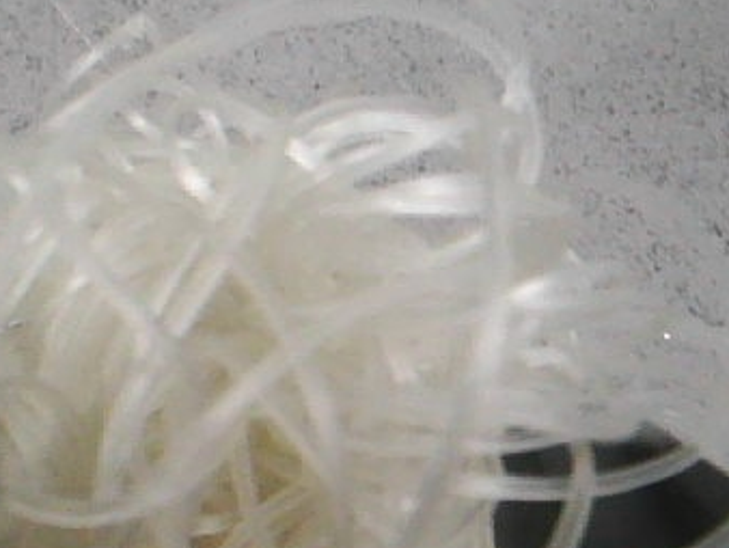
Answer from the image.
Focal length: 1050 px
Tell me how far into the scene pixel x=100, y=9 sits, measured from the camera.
Roughly 12in
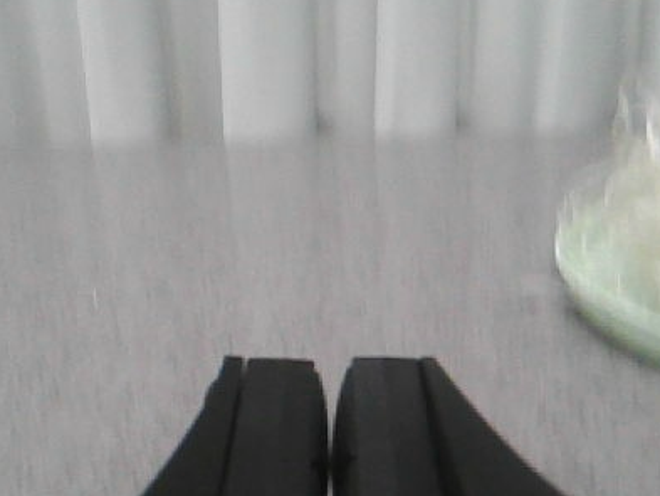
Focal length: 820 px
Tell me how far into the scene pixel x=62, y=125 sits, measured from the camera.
Roughly 29in
